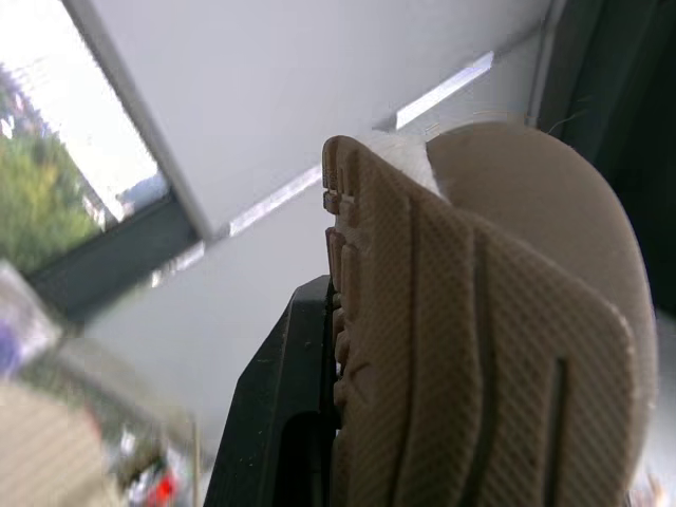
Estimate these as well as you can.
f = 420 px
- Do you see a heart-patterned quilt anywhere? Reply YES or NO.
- NO
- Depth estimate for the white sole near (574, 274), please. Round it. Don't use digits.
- not in view
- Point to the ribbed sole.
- (465, 350)
